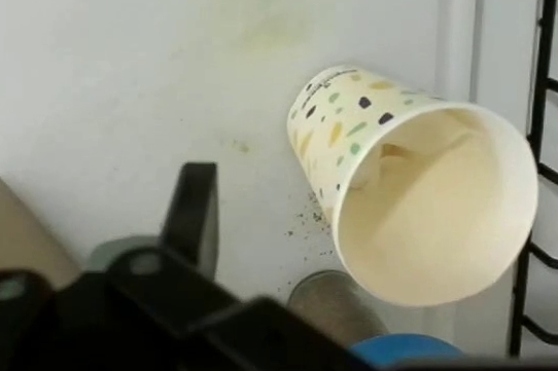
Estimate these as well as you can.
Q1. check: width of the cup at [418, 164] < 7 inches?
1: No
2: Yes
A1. 2

